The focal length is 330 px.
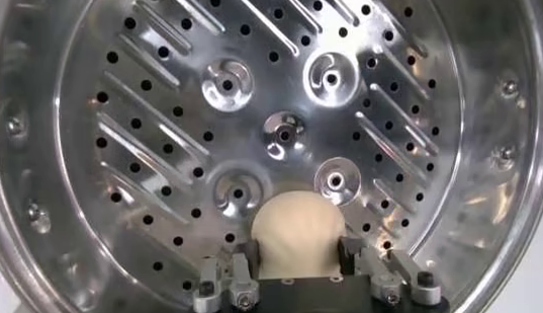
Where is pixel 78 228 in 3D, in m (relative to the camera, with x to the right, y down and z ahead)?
(-0.114, 0.043, 0.198)

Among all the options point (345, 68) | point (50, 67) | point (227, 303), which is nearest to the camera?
point (227, 303)

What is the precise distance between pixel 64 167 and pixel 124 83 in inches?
2.40

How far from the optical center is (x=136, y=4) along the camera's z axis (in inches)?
8.03

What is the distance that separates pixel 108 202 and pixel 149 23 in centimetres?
11.4

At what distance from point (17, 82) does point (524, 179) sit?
10.99 inches

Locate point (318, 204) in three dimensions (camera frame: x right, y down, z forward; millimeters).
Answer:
(32, 33, 228)

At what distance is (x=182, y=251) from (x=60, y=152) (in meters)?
0.098

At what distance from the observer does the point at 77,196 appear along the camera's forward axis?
20.4 cm

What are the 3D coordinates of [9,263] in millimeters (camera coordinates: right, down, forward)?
(-113, 46, 144)

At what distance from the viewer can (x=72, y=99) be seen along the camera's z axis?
19.9cm

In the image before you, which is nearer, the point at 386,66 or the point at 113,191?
the point at 113,191

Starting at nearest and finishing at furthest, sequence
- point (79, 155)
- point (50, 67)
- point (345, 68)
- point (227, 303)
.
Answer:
1. point (227, 303)
2. point (50, 67)
3. point (79, 155)
4. point (345, 68)

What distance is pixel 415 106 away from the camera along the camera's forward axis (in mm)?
247

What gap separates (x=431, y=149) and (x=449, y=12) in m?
0.096

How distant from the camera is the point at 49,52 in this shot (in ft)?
0.585

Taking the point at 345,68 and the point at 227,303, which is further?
the point at 345,68

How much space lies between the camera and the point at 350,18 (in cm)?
23.0

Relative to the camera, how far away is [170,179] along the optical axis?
0.223 metres

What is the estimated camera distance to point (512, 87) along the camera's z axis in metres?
0.207

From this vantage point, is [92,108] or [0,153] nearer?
[0,153]

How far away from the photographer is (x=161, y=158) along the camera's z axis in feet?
0.722

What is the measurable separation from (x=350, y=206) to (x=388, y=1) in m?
0.148
